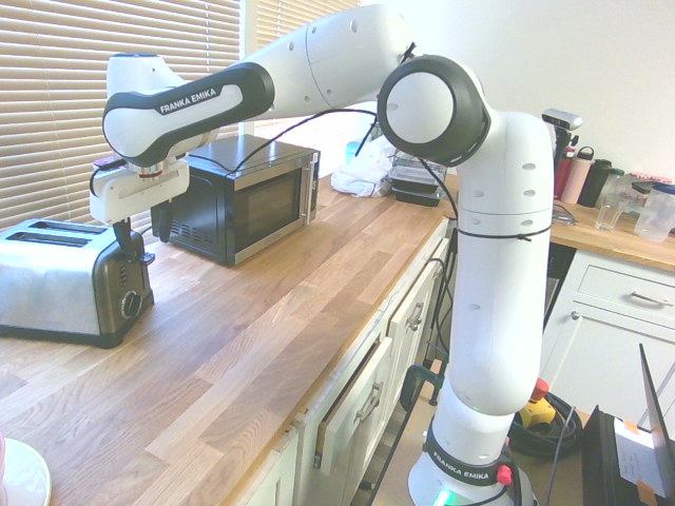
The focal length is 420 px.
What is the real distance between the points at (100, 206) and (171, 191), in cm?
14.9
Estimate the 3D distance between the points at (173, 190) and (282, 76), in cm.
39.6
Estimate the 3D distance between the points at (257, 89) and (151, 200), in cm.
36.5
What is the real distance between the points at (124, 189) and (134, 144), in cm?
16.7
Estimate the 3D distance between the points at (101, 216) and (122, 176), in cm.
7.3
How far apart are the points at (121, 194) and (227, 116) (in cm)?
28.8
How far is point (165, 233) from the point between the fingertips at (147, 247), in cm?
4.4
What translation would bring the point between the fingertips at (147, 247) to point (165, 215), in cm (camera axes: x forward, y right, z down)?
0.2, 3.4, -6.2
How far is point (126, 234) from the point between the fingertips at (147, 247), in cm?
8.2
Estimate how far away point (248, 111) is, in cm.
50.8
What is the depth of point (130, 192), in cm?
70.0
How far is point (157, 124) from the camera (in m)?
0.535
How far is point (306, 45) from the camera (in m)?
0.493
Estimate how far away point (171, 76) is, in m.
0.628
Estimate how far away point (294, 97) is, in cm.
51.4
